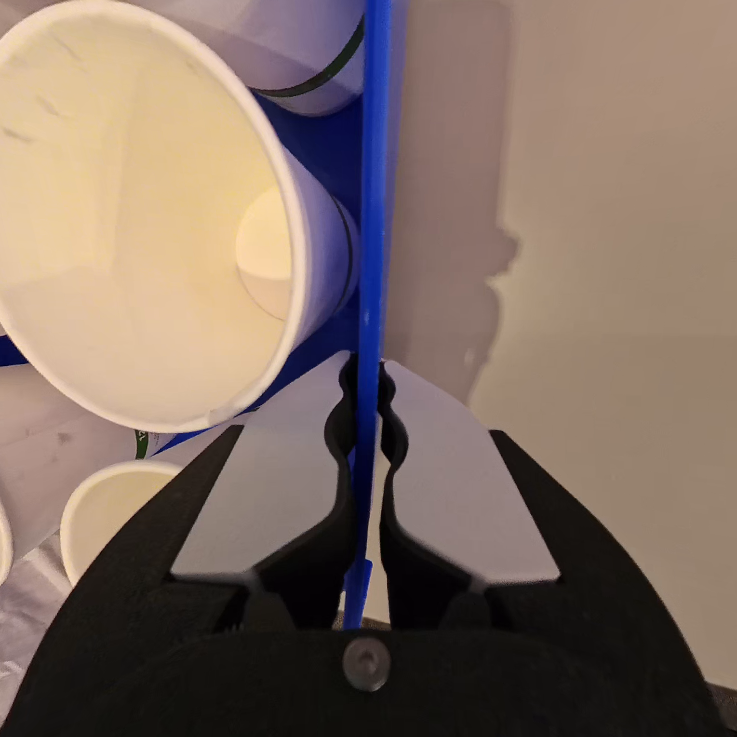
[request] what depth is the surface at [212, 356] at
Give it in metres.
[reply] Its depth is about 0.128 m.
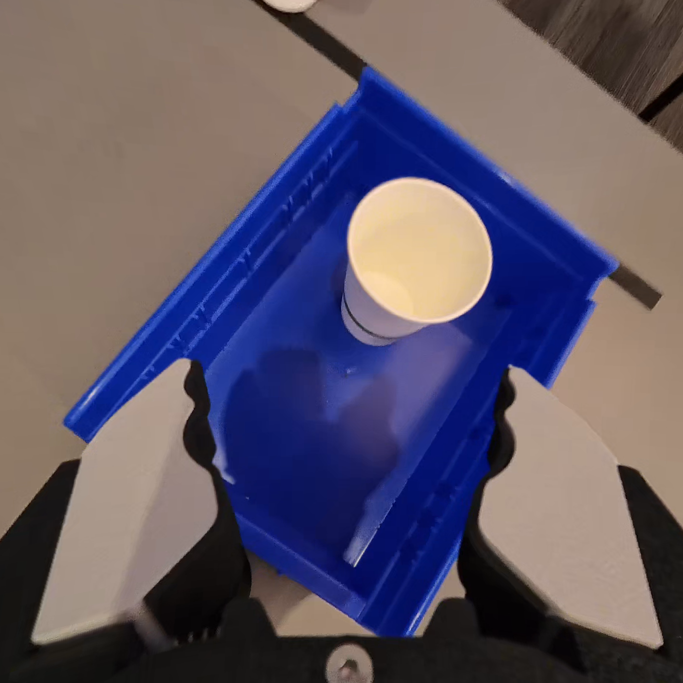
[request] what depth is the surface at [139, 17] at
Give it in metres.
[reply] Its depth is about 0.388 m.
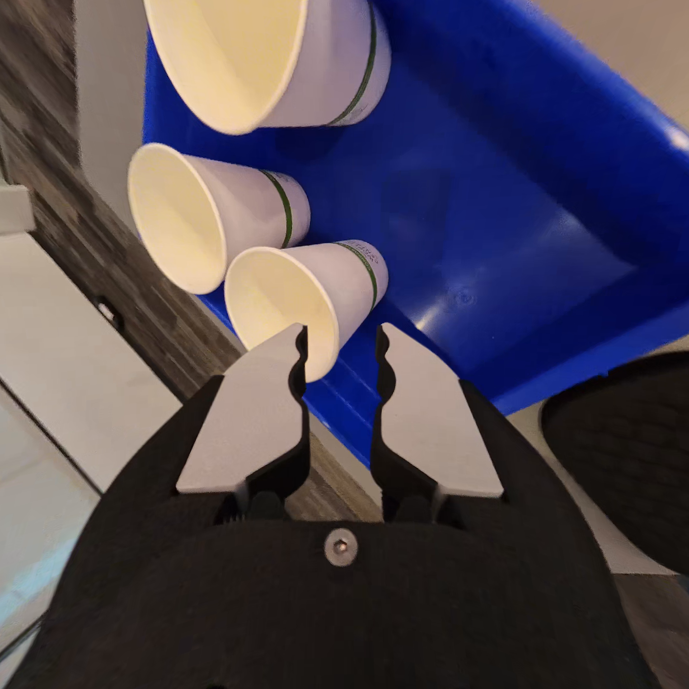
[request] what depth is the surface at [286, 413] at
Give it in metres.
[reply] Its depth is about 0.080 m.
